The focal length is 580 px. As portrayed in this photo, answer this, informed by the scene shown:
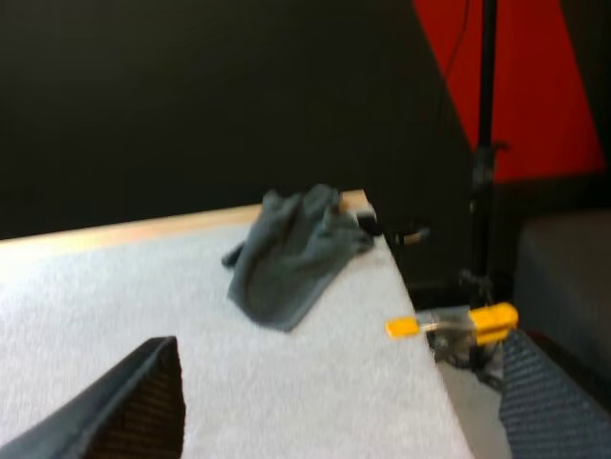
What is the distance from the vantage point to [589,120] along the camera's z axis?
4.806 feet

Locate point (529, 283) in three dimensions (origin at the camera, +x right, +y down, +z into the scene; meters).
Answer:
(0.444, 0.092, 1.199)

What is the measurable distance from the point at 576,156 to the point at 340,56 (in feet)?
2.277

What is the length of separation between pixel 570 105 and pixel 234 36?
0.828 m

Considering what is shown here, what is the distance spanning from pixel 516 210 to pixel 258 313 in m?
1.105

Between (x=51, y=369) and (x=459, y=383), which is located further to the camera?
(x=459, y=383)

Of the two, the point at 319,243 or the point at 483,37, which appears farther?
the point at 483,37

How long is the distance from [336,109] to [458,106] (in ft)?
0.982

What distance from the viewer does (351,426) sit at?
0.542m

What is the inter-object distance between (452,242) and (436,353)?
3.159 ft

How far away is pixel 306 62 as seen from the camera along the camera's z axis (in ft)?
4.144

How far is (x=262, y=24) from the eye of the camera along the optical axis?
1.205m

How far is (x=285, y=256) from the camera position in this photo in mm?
758

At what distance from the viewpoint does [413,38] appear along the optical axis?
4.192 feet

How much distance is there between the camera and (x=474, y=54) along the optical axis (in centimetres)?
132.9

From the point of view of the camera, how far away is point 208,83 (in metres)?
1.247

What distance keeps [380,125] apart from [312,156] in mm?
175

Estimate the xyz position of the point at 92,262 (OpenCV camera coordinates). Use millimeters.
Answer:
(-310, 34, 824)

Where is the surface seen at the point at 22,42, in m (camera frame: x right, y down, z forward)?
(-0.567, -0.383, 1.145)

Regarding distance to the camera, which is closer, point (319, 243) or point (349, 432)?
point (349, 432)

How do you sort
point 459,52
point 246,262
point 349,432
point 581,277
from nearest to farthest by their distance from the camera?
point 349,432 → point 246,262 → point 581,277 → point 459,52

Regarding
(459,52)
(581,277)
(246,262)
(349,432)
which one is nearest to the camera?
(349,432)

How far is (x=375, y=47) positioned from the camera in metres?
1.271
